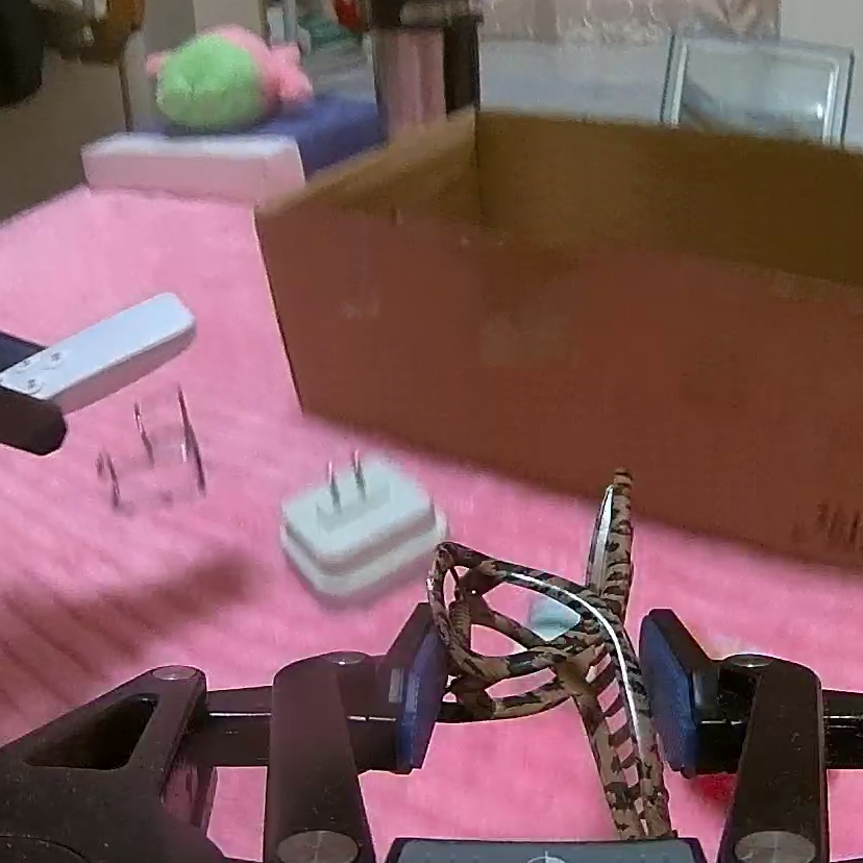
### Would the horizontal pixel coordinate of the centre be larger than that of the plush toy?
Yes

### Of the right or left border of the picture, which does the plush toy sit nearer to?
Left

### If the image were rotated by four quarter turns, would the box at column 632, row 366 sit on the right or left?
Right

### In a depth map from this camera where larger values mean farther, would the flask have a larger value than the white plug adapter?
Yes

### If both were identical tools, which would look larger to this wrist camera, the white plug adapter or the plush toy?
The white plug adapter

